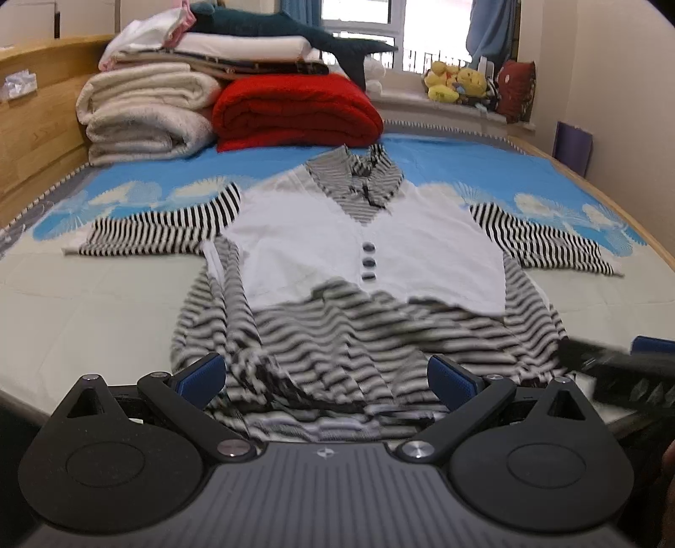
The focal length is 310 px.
(1) please estimate depth for pixel column 240, row 512
[cm]
Solution: 4.1 centimeters
(2) What's the depth of pixel column 180, row 271 in this frame? [cm]
Solution: 46.2 centimeters
(3) Work out which of the striped garment at column 371, row 270 and pixel column 361, row 184 is closer to the camera.
Solution: The striped garment at column 371, row 270
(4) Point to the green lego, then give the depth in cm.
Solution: No green lego visible
(5) Find a bed and give the pixel.
Solution: column 76, row 304
(6) Find a red quilt. Give the pixel, then the depth in cm.
Solution: column 295, row 112, 92.0 centimeters
